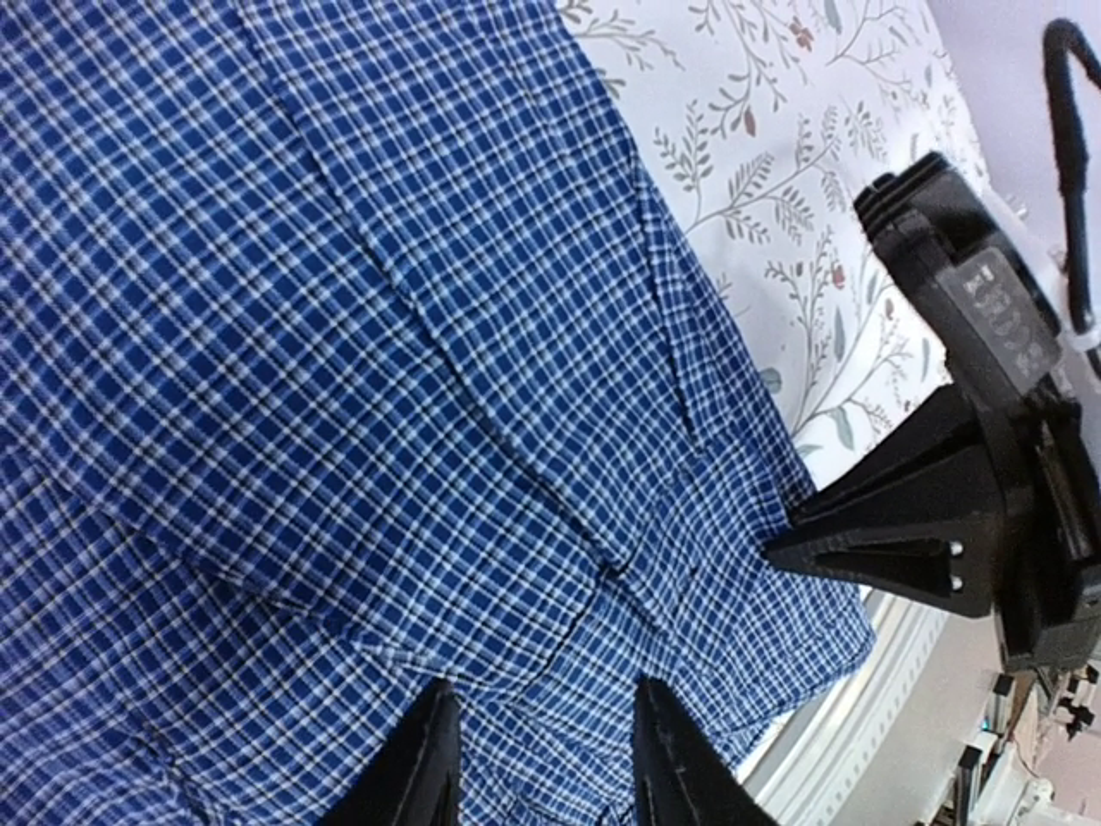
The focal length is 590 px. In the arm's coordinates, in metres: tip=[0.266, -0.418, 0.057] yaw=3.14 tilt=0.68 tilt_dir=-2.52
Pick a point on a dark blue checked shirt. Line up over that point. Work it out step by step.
Dark blue checked shirt: at (387, 403)
Spot straight below the gripper: (451, 622)
Error right in the picture ≈ -0.012 m
Error up in the picture ≈ 0.051 m
Picture right, in the arm's axes = (cos(yaw), sin(yaw)) = (cos(3.14), sin(3.14)) = (-1.000, 0.002)
Picture up, in the arm's axes = (-sin(yaw), cos(yaw)) = (-0.002, -1.000)
Move = error right · picture right + error up · picture up = -0.012 · (-1.000, 0.002) + 0.051 · (-0.002, -1.000) = (0.012, -0.051) m
Target = tip + move = (0.266, -0.418) + (0.012, -0.051) = (0.278, -0.469) m
Distance to move = √(0.012² + (-0.051)²) = 0.052 m
Lined up before the move (within 0.02 m)? 0.052 ≥ 0.02, so no
